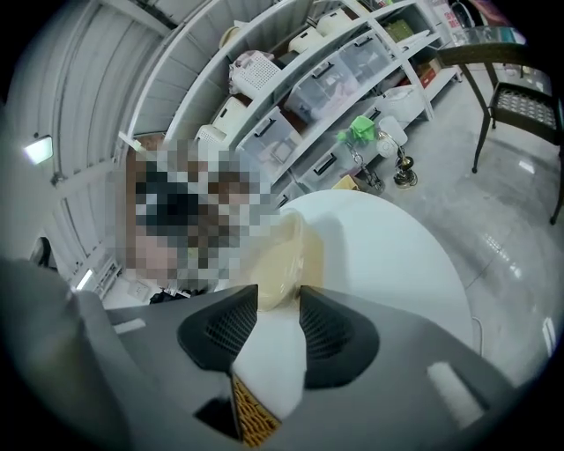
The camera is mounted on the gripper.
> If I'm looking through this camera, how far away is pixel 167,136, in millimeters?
Roughly 719mm.
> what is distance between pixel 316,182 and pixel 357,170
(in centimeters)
It comes to 32.7cm.
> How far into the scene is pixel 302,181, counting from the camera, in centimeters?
Its depth is about 90.1cm.
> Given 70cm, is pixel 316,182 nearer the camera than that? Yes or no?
no
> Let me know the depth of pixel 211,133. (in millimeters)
Roughly 813mm.
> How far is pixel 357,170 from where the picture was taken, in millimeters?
The depth is 882mm.
